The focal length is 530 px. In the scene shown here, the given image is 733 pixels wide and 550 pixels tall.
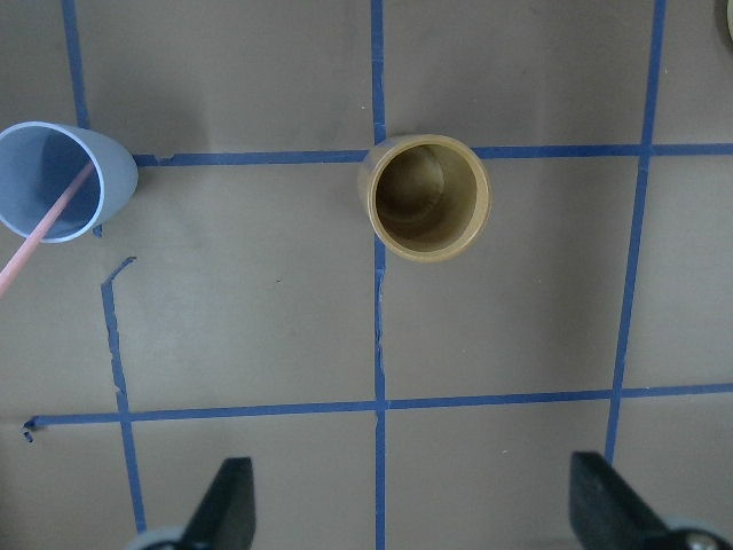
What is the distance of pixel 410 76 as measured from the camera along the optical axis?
442mm

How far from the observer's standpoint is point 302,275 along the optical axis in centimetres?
48.0

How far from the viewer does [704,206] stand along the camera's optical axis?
19.19 inches

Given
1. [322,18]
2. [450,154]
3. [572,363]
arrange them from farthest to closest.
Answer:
[572,363]
[322,18]
[450,154]

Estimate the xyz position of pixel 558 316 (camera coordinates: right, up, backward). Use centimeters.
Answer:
(18.0, -4.0, -50.6)

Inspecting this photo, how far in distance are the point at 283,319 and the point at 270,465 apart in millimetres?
154

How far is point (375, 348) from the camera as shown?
1.649ft

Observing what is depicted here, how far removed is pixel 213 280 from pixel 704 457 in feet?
1.75

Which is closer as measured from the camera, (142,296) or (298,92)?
(298,92)

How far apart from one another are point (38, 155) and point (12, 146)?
0.123 ft

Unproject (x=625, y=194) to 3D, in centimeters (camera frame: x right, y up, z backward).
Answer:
(23.1, 7.3, -47.9)

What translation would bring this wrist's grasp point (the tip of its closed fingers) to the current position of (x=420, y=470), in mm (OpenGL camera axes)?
(41, -140, -379)

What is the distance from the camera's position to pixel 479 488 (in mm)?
549

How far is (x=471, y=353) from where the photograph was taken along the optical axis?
510mm

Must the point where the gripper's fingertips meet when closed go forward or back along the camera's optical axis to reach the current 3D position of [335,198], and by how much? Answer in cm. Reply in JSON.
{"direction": "forward", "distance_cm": 30.4}

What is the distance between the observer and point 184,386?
1.642ft

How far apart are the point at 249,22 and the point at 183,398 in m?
0.34

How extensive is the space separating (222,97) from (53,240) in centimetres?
17.3

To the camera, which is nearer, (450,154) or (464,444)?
(450,154)

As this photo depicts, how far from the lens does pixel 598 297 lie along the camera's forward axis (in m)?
0.50

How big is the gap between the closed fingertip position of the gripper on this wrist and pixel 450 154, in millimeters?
268

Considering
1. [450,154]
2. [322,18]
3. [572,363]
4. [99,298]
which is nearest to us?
[450,154]

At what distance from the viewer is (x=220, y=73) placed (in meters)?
0.43

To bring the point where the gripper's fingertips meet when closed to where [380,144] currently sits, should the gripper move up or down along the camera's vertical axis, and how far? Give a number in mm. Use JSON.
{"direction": "up", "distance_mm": 164}

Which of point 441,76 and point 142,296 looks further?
point 142,296

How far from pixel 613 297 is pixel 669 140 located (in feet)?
0.49

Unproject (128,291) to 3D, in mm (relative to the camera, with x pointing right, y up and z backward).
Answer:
(-214, -15, -475)
